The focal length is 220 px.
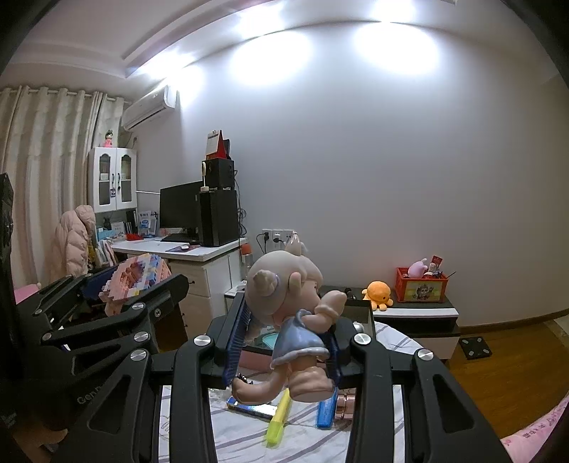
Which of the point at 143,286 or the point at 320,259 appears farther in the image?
the point at 320,259

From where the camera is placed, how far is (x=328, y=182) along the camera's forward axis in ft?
4.606

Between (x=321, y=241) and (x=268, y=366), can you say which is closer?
(x=268, y=366)

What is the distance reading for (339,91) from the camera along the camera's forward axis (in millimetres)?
1233

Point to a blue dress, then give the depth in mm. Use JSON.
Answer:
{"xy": [292, 321], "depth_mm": 87}

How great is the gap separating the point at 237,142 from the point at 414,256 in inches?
60.90

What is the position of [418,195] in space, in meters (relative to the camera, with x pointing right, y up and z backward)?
(0.906, 0.322, -1.213)

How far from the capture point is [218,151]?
4.416 feet

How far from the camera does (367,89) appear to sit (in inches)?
45.82

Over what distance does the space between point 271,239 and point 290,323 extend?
1.523 meters

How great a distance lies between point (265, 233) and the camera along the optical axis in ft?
5.302

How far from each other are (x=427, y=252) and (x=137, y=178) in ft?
9.512

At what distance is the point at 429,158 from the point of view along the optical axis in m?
1.131

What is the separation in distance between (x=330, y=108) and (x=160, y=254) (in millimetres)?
1525

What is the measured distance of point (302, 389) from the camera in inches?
2.52

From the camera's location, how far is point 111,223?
1.913 metres

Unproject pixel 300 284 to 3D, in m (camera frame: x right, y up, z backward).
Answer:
(0.009, -0.017, -0.094)

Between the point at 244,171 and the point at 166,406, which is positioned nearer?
the point at 166,406
